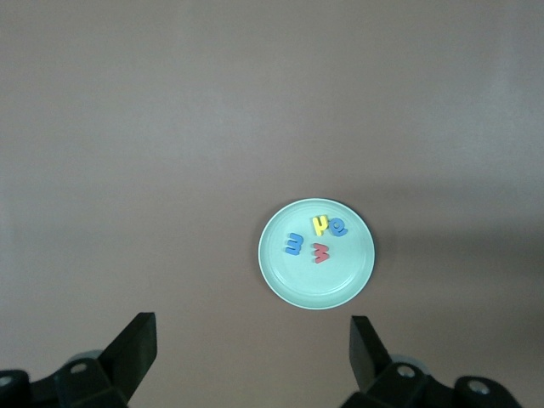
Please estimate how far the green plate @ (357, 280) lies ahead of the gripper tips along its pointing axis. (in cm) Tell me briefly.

40.4cm more.

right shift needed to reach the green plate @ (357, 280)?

Yep

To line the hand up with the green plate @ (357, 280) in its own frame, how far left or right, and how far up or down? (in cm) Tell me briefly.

Shift 15.4cm to the right and 10.2cm down.

